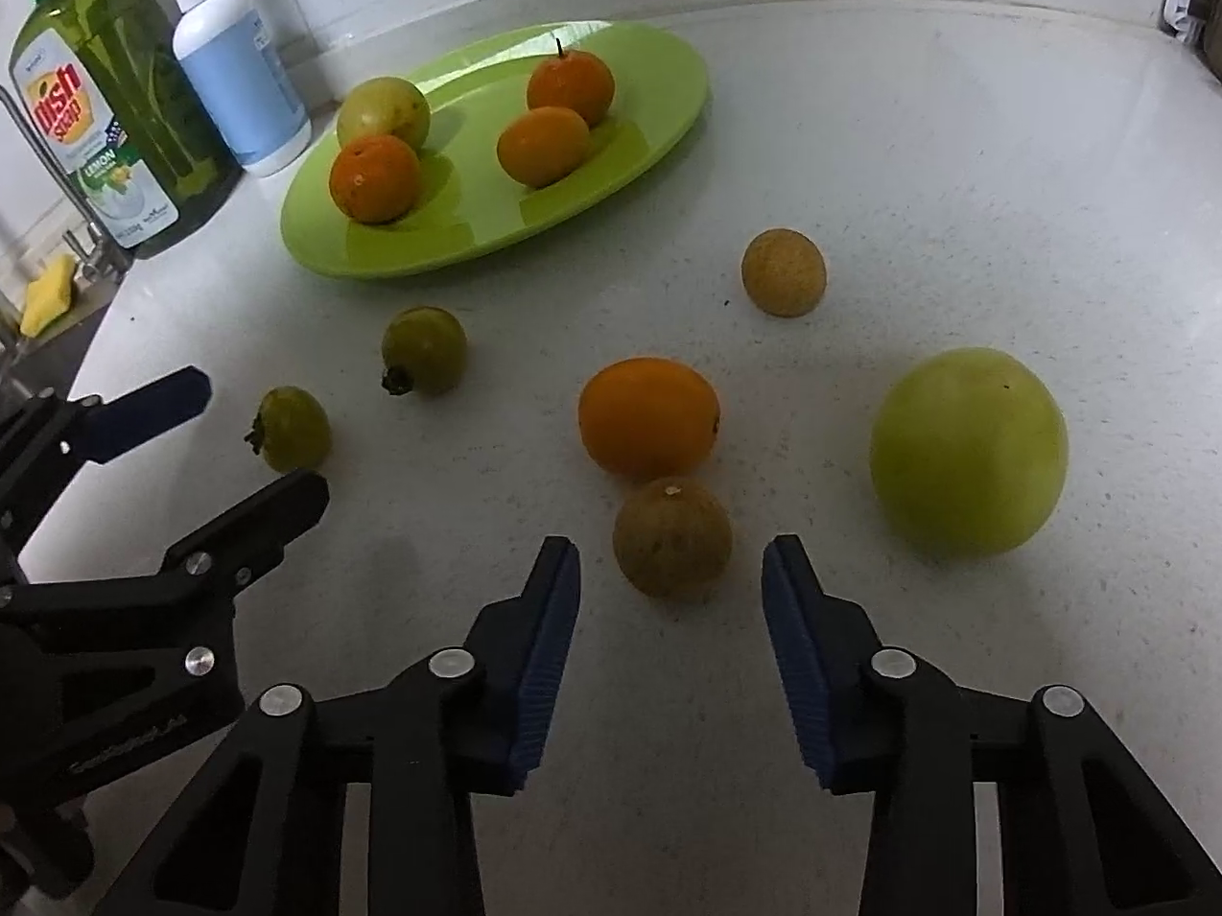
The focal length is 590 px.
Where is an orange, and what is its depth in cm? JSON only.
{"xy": [648, 418], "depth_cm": 14.1}
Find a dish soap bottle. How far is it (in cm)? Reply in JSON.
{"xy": [222, 41], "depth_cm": 22.8}
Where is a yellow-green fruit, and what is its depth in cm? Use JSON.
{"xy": [968, 444], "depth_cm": 10.9}
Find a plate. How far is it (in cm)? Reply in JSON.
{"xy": [472, 210], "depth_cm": 23.1}
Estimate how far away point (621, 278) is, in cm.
20.3
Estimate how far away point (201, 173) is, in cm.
28.7
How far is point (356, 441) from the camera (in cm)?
18.0
